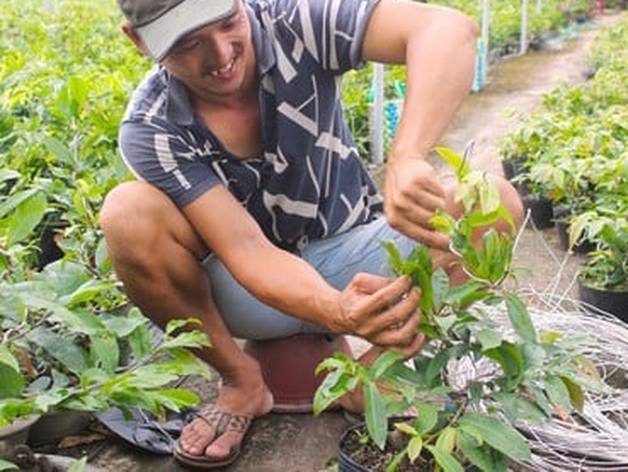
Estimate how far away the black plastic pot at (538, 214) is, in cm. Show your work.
Endpoints: (538, 195), (538, 229)
Actual span ≈ 16.0 cm
Span in the image = 229 − 195 = 34 px
Focal length ≈ 930 px
Distance from the camera = focal length × actual span / span in the image = 930 × 16.0 / 34 = 437.6 cm
